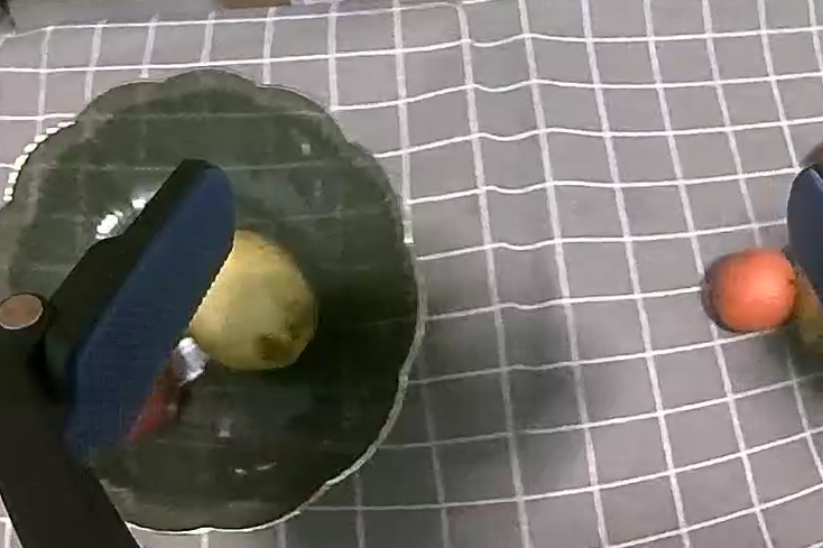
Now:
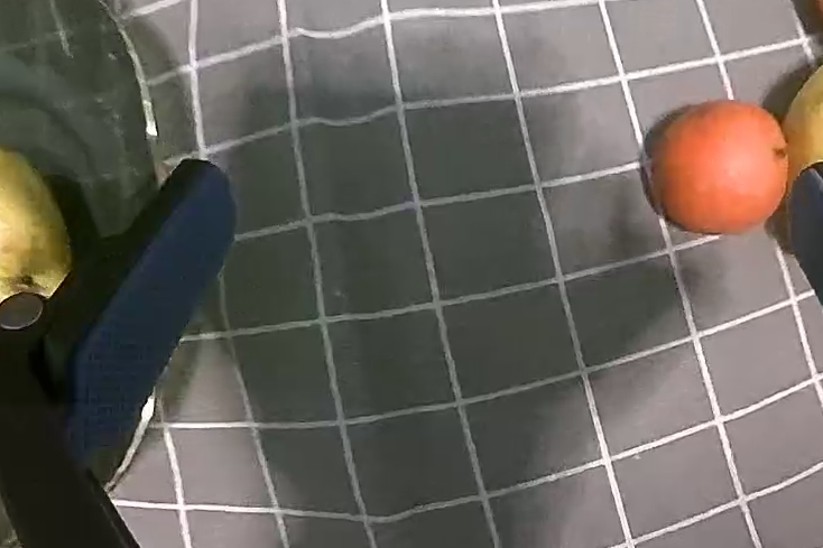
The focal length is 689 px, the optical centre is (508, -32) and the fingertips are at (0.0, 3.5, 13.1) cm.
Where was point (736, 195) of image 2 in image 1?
[763, 305]
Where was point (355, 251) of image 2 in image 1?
[525, 328]
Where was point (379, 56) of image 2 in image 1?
[543, 208]
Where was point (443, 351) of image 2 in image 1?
[577, 395]
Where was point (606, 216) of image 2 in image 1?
[679, 318]
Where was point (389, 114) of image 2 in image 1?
[550, 245]
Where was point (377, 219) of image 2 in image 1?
[540, 309]
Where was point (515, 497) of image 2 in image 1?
[615, 491]
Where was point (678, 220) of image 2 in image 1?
[724, 323]
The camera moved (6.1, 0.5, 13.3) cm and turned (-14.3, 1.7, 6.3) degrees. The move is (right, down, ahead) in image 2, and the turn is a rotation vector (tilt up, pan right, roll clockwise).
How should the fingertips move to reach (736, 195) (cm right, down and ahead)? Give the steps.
In image 1: (763, 305)
Lens distortion: too large to triangulate
Estimated depth ~ 19.1 cm
Right of the camera ~ 6.9 cm
Down from the camera ~ 6.8 cm
Offset = (right, down, depth) - fingertips = (6.9, 6.8, 19.1) - (0.0, 3.5, 13.1) = (6.9, 3.3, 6.0) cm
Between the fingers? no
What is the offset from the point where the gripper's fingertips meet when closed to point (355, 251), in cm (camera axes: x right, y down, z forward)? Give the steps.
In image 1: (525, 328)
Lens distortion: too large to triangulate
Estimated depth ~ 19.5 cm
Right of the camera ~ -4.7 cm
Down from the camera ~ 8.7 cm
Offset = (right, down, depth) - fingertips = (-4.7, 8.7, 19.5) - (0.0, 3.5, 13.1) = (-4.7, 5.2, 6.4) cm
Between the fingers? no
